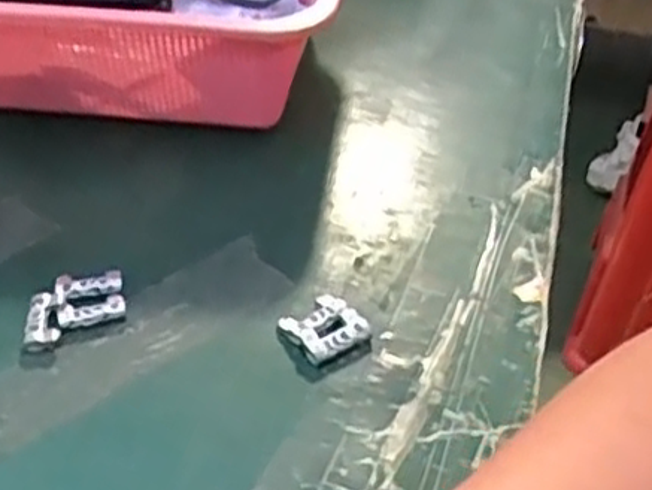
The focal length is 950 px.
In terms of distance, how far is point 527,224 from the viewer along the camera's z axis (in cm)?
48.5

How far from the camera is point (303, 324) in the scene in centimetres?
41.1

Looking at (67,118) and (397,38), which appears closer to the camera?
(67,118)

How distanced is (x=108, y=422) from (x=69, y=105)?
222 mm

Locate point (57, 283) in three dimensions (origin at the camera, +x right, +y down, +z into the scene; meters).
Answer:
(-0.122, 0.017, 0.424)

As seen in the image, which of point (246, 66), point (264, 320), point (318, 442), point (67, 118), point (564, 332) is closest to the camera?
point (318, 442)

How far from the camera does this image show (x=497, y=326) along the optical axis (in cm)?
42.8

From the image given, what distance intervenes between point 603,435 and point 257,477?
131mm

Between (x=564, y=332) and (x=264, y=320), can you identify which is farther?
(x=564, y=332)

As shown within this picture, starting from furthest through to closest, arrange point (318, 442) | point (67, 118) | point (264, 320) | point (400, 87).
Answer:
point (400, 87)
point (67, 118)
point (264, 320)
point (318, 442)

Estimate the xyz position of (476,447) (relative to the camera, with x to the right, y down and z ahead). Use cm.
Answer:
(5.7, 7.7, 37.3)

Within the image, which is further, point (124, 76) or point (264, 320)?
point (124, 76)

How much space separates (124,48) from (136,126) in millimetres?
62

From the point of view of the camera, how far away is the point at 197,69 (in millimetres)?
493

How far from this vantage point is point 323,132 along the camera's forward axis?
557 mm

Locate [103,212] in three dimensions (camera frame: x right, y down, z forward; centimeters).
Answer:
(-11.3, -1.6, 47.6)

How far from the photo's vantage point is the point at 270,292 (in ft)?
1.420

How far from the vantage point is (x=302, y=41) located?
49.9 centimetres

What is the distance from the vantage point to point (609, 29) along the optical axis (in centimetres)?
227.1

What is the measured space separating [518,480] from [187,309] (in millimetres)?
197

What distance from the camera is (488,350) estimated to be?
16.36 inches

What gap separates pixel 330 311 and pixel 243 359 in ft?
0.146

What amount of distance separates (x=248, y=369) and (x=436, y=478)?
0.089 meters
